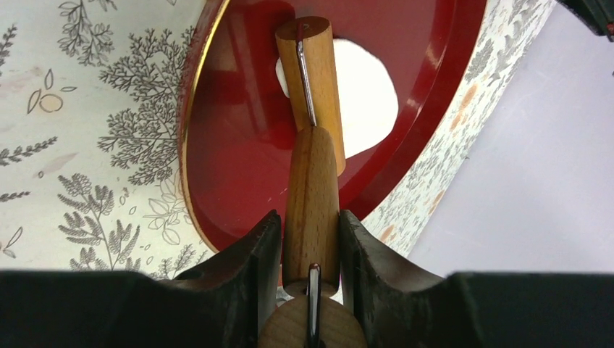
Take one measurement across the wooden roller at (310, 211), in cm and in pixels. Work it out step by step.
Real size ≈ 2.2 cm
Opposite edges: (286, 211), (338, 211)
Apparent size = 338 - 286 = 52 px
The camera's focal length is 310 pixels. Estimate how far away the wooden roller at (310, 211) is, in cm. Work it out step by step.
Depth = focal length * real size / apparent size = 310 * 2.2 / 52 = 13.1 cm
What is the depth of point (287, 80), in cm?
17.0
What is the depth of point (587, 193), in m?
0.533
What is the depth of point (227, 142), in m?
0.191
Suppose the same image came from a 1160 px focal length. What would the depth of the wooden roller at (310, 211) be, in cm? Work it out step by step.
Depth = focal length * real size / apparent size = 1160 * 2.2 / 52 = 49.1 cm
